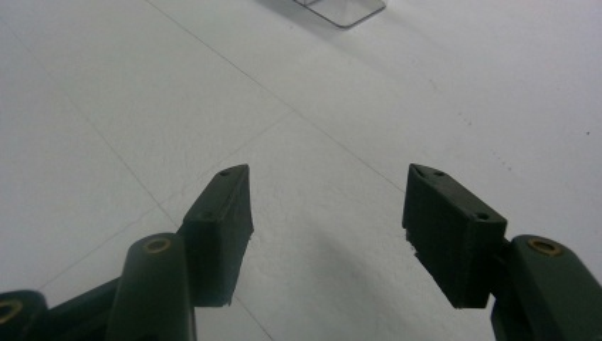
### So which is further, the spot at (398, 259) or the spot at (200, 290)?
the spot at (398, 259)

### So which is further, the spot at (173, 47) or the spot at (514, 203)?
the spot at (173, 47)

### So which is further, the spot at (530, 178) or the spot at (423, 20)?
the spot at (423, 20)

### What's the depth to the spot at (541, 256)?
6.2 cm

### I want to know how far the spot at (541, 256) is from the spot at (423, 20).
24.3 cm

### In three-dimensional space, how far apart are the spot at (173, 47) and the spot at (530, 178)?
24.2 cm

